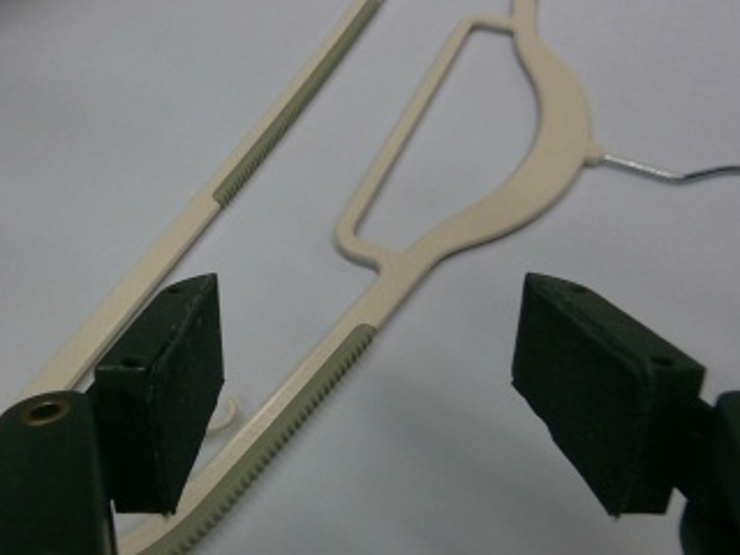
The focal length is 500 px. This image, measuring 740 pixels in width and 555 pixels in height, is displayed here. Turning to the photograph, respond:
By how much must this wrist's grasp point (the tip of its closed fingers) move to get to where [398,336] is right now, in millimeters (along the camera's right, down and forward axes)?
(10, 11, 40)

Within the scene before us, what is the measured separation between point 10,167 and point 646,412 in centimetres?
23.7

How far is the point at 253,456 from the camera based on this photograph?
0.130 meters

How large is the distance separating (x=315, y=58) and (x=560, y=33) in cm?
11.4

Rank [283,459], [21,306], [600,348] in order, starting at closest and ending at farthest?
[600,348], [283,459], [21,306]

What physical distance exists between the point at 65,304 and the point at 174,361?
0.115 m

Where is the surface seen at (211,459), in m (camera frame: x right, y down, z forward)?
(-0.043, 0.049, 0.131)

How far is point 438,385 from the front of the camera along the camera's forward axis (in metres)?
0.144

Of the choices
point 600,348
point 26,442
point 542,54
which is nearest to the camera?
point 26,442

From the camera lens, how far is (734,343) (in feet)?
0.495

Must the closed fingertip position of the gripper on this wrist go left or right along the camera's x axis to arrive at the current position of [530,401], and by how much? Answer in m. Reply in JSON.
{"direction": "right", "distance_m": 0.031}

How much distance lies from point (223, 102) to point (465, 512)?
0.187m

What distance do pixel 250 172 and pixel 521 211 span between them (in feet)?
0.331

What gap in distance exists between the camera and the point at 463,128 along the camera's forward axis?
20.5 cm

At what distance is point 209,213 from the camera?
7.08 inches

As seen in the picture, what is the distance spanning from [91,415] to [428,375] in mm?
99

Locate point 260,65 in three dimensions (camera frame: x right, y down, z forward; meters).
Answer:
(-0.052, -0.100, 0.234)

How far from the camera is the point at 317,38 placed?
0.808 ft

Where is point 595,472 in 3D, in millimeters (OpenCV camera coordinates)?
(35, 30, 81)

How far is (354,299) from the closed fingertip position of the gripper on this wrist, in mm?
48

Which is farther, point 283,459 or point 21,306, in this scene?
point 21,306

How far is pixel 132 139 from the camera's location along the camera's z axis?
207 mm

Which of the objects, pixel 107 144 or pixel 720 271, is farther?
pixel 107 144

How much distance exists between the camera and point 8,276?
0.548 feet

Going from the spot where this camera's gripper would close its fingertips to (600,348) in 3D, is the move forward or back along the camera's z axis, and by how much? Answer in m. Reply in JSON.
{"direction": "back", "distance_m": 0.034}

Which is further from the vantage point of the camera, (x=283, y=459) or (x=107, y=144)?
(x=107, y=144)

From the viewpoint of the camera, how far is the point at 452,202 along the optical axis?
0.601ft
